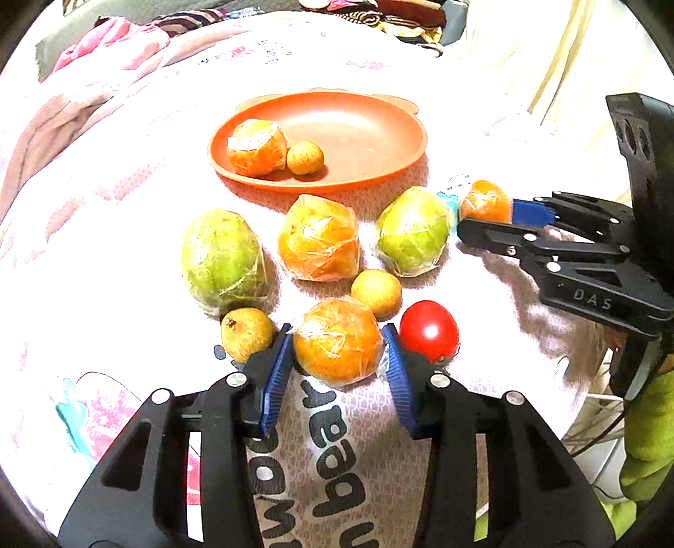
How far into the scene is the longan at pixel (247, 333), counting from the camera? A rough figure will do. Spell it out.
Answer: one hundred two millimetres
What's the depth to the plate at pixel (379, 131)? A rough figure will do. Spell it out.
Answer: one hundred eighty-four millimetres
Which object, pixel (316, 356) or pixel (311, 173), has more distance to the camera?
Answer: pixel (311, 173)
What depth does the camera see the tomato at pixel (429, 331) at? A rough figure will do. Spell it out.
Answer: one hundred eight millimetres
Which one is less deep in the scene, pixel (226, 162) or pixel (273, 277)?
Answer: pixel (273, 277)
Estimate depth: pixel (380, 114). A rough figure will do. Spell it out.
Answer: one hundred eighty-six millimetres
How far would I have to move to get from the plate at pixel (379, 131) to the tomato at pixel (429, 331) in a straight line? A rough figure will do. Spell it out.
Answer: one hundred fifty-seven millimetres
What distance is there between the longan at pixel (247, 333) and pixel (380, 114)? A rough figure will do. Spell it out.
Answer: one hundred ninety-two millimetres
